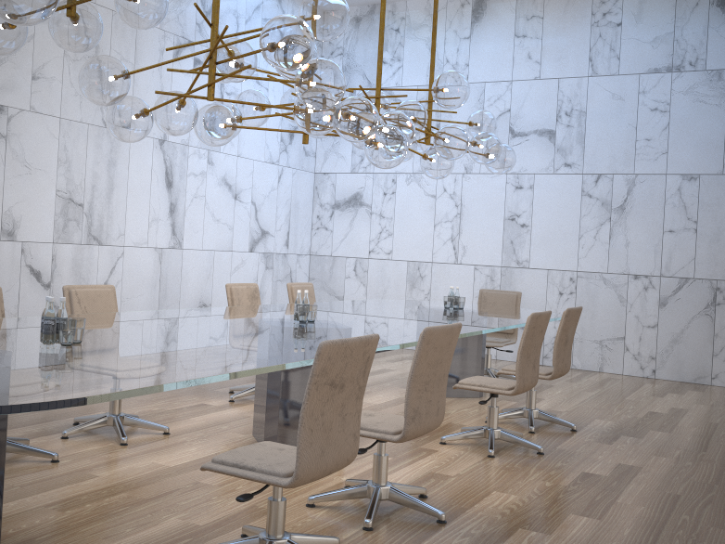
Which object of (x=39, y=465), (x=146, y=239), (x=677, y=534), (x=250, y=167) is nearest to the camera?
(x=677, y=534)

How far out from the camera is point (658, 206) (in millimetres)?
10238

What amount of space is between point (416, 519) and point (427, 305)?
4235 mm

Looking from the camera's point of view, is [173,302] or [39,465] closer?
[39,465]

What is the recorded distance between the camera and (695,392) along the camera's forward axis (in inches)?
368

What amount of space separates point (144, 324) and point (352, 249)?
7.47 metres

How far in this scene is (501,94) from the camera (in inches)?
439

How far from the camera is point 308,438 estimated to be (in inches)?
124

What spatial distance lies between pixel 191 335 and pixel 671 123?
25.4 ft

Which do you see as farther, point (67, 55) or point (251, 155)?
point (251, 155)

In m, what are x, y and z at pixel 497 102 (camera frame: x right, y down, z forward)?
(1.83, -2.30, 11.18)

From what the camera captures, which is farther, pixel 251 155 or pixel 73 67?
pixel 251 155

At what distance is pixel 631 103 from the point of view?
409 inches

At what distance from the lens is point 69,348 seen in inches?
142

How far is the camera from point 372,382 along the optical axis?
28.2 feet

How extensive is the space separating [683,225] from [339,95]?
6970mm

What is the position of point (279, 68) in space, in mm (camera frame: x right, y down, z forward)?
(-423, -1038, 4152)

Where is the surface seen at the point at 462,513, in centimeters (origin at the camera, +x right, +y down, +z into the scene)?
(52, 126, 437)

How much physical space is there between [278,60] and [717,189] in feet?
24.5

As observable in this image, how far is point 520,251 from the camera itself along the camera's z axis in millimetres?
11026

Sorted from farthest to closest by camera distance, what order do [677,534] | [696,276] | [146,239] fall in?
[696,276] > [146,239] > [677,534]

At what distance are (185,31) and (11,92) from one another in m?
2.70

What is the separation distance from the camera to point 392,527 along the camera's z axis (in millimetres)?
4069
